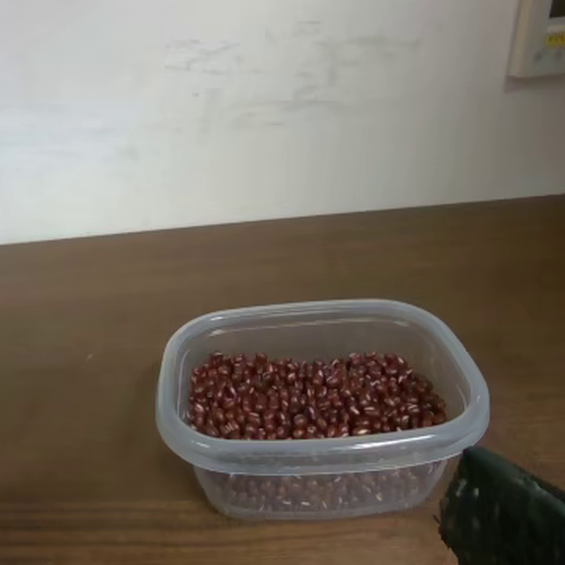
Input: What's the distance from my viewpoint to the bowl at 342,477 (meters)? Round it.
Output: 0.24 m
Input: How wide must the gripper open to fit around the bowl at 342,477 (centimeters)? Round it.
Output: 15 cm
